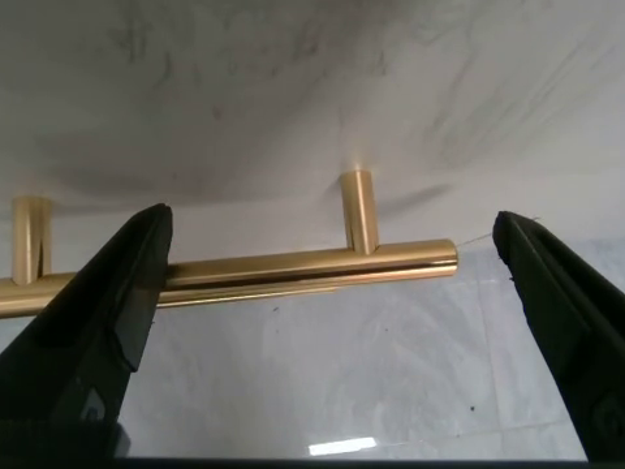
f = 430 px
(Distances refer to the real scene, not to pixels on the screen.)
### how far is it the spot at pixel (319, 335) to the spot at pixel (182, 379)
18.0 centimeters

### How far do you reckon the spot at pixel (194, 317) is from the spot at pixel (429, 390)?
32.1 centimeters

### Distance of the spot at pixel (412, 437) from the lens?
55.9 centimeters

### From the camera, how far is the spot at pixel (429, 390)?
56.5 centimeters

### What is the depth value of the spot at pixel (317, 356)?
54.9 centimeters

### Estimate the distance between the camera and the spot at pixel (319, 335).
54.9 centimeters

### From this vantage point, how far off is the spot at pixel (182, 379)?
52.9 centimeters

